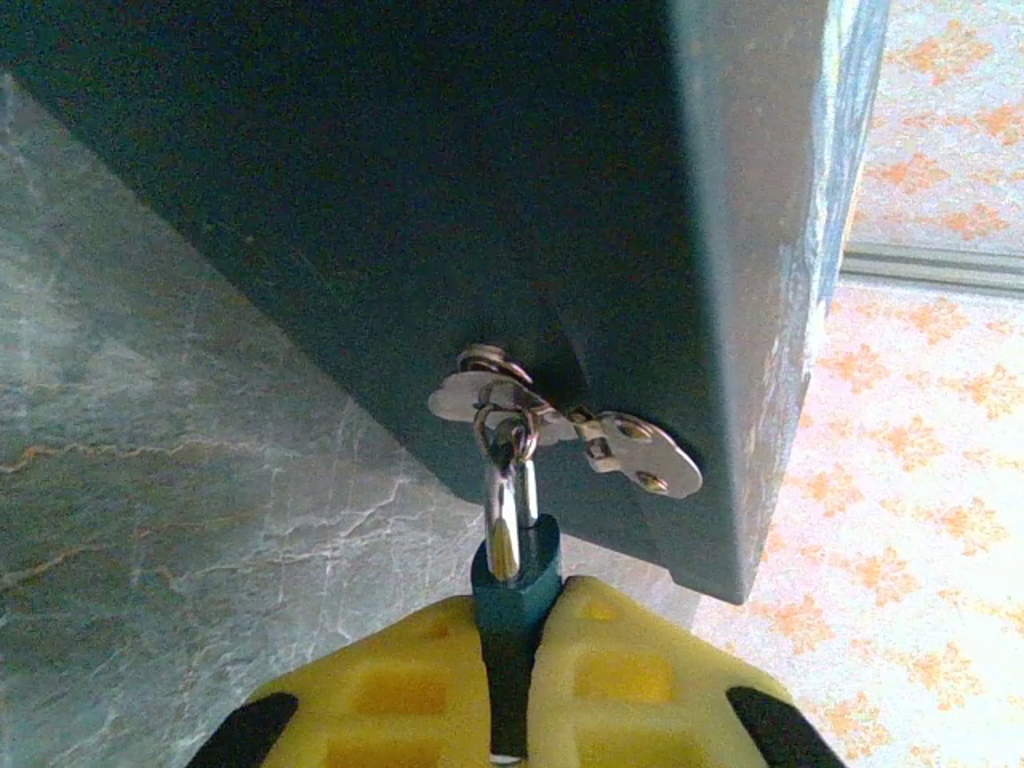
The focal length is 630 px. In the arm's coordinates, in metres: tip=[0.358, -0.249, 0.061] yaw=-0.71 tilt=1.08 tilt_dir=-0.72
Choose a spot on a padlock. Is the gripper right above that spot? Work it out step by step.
Padlock: at (520, 564)
Going straight down, the gripper lands at: (282, 524)
Gap right in the image ≈ -0.006 m (as if seen from straight overhead; perspective puts the point's pixel right of the landing spot)
Gap up in the image ≈ 0.017 m (as if seen from straight overhead; perspective puts the point's pixel below the landing spot)
Image right, in the arm's axes = (cos(yaw), sin(yaw)) = (cos(-0.71), sin(-0.71)) = (0.758, -0.652)
Image up, in the arm's axes = (-sin(yaw), cos(yaw)) = (0.652, 0.758)
Move = gap right × image right + gap up × image up = -0.006 × (0.758, -0.652) + 0.017 × (0.652, 0.758) = (0.007, 0.017) m
Goal = tip + move = (0.358, -0.249) + (0.007, 0.017) = (0.365, -0.232) m
Distance to move = √(0.007² + 0.017²) = 0.018 m
Lined up (within 0.02 m)? 0.018 < 0.02, so yes
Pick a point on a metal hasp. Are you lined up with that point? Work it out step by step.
Metal hasp: at (640, 453)
Going straight down, the gripper lands at: (282, 524)
Gap right in the image ≈ 0.011 m
Gap up in the image ≈ 0.027 m
Image right, in the arm's axes = (cos(yaw), sin(yaw)) = (cos(-0.71), sin(-0.71)) = (0.758, -0.652)
Image up, in the arm's axes = (-sin(yaw), cos(yaw)) = (0.652, 0.758)
Move = gap right × image right + gap up × image up = 0.011 × (0.758, -0.652) + 0.027 × (0.652, 0.758) = (0.026, 0.013) m
Goal = tip + move = (0.358, -0.249) + (0.026, 0.013) = (0.384, -0.236) m
Distance to move = √(0.026² + 0.013²) = 0.029 m
Lined up (within 0.02 m)? 0.029 ≥ 0.02, so no
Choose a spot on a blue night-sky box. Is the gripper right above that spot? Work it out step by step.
Blue night-sky box: at (402, 192)
Going straight down, the gripper lands at: (282, 524)
Gap right in the image ≈ -0.011 m (as if seen from straight overhead; perspective puts the point's pixel right of the landing spot)
Gap up in the image ≈ 0.063 m
Image right, in the arm's axes = (cos(yaw), sin(yaw)) = (cos(-0.71), sin(-0.71)) = (0.758, -0.652)
Image up, in the arm's axes = (-sin(yaw), cos(yaw)) = (0.652, 0.758)
Move = gap right × image right + gap up × image up = -0.011 × (0.758, -0.652) + 0.063 × (0.652, 0.758) = (0.033, 0.055) m
Goal = tip + move = (0.358, -0.249) + (0.033, 0.055) = (0.391, -0.194) m
Distance to move = √(0.033² + 0.055²) = 0.064 m
Lined up (within 0.02 m)? 0.064 ≥ 0.02, so no
